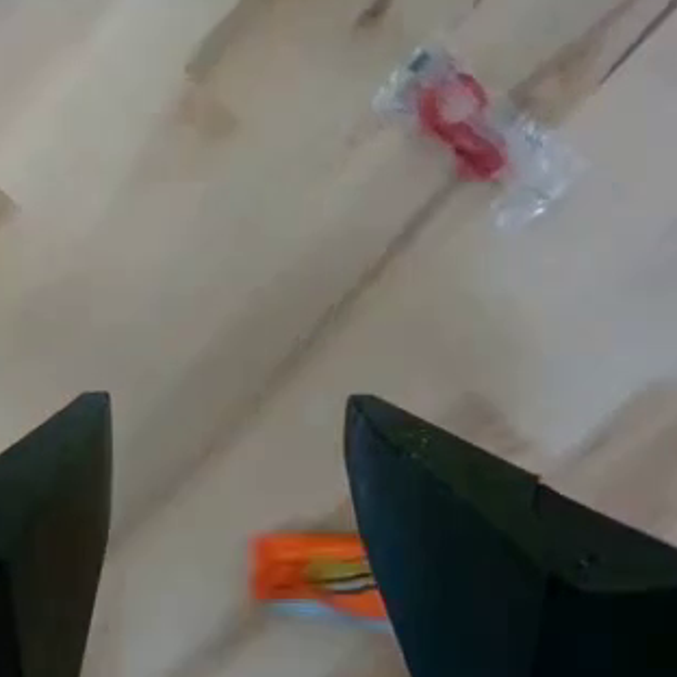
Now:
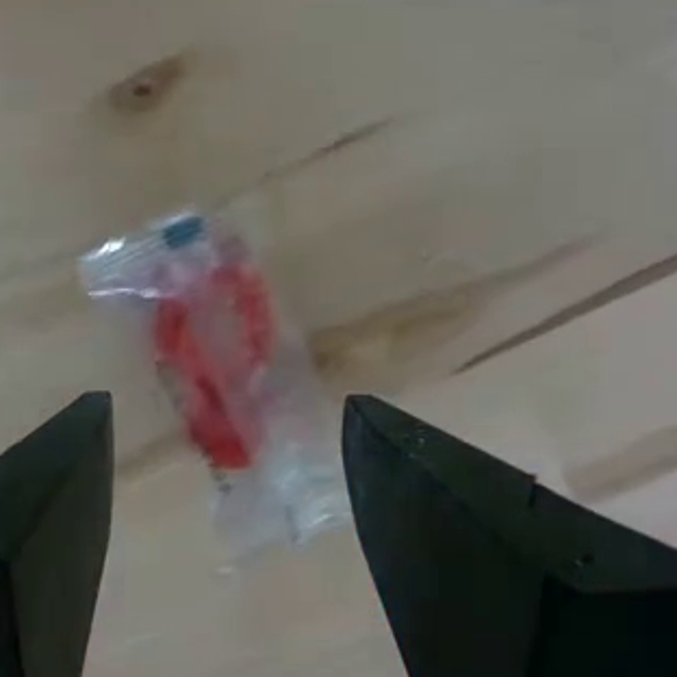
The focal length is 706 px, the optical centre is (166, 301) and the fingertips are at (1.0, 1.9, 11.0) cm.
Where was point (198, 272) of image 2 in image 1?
[435, 80]
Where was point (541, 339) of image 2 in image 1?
[647, 41]
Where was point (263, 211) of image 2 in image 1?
[458, 38]
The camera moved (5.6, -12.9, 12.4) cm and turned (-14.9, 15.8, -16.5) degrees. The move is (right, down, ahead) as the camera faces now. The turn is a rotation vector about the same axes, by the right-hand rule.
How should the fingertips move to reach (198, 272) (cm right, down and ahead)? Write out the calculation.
Same point in image 1: (435, 80)
Lens distortion: small
Without the rotation = (435, 80) rotated by (14.9, -15.8, 16.5) degrees = (325, -50)
Shift in y = -50 - 272 = -322 px
Pixels from centre = -50 - 301 = -351 px
Depth = (focal length * move down - pixels from centre * move ahead) / shift = (706 * (-12.9) - (-351) * 12.4) / (-322) = (-9107.4 - (-4352.4)) / (-322) = -4755 / (-322) = 14.8 cm
Right of the camera = (x - centre x) * depth / focal length = (198 - 166) * 14.8 / 706 = 0.7 cm
Down from the camera = (y - centre y) * depth / focal length = (272 - 301) * 14.8 / 706 = -0.6 cm
Offset = (right, down, depth) - fingertips = (0.7, -0.6, 14.8) - (1.0, 1.9, 11.0) = (-0.3, -2.5, 3.8) cm
Would the fingertips close on that exact spot? no
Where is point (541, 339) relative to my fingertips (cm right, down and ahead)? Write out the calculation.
Same point in image 1: (647, 41)
Lens distortion: small
Without the rotation = (647, 41) rotated by (14.9, -15.8, 16.5) degrees = (509, -10)
Shift in y = -10 - 339 = -349 px
Pixels from centre = -10 - 301 = -311 px
Depth = (focal length * move down - pixels from centre * move ahead) / shift = (706 * (-12.9) - (-311) * 12.4) / (-349) = (-9107.4 - (-3856.4)) / (-349) = -5251 / (-349) = 15.0 cm
Right of the camera = (x - centre x) * depth / focal length = (541 - 166) * 15.0 / 706 = 8.0 cm
Down from the camera = (y - centre y) * depth / focal length = (339 - 301) * 15.0 / 706 = 0.8 cm
Offset = (right, down, depth) - fingertips = (8.0, 0.8, 15.0) - (1.0, 1.9, 11.0) = (7.0, -1.1, 4.0) cm
Would the fingertips close on that exact spot? no
